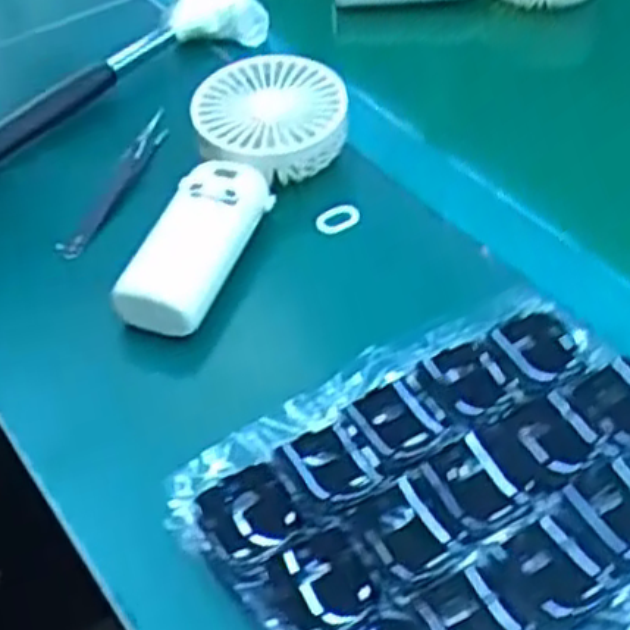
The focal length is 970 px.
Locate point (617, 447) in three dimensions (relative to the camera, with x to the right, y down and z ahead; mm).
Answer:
(118, 51, 385)

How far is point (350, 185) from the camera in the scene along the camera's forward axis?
0.54 meters

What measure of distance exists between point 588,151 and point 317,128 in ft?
1.04

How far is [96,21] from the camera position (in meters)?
0.68

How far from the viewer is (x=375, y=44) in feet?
2.32

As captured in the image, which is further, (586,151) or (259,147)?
(586,151)

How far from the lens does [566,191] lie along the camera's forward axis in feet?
2.53

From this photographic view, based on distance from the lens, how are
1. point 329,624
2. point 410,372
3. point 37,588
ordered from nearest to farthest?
point 329,624
point 410,372
point 37,588

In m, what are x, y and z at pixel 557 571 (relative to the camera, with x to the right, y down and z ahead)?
(0.088, 0.093, 0.359)

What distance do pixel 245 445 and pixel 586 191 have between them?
47.0 centimetres

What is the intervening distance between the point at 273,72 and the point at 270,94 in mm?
15

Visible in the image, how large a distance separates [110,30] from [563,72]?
13.37 inches

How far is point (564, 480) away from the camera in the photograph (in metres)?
0.38

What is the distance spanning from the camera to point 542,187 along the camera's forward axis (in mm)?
773

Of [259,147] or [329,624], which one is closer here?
[329,624]

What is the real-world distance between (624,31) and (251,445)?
46.6 centimetres

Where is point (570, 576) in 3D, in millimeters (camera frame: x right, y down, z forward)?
(91, 93, 354)

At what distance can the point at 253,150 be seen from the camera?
1.665 feet

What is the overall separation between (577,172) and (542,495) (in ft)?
1.45

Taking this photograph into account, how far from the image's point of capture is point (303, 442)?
0.40 metres

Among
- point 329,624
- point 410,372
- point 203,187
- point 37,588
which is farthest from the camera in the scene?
point 37,588

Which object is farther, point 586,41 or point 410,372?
point 586,41

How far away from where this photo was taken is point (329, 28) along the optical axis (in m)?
0.70
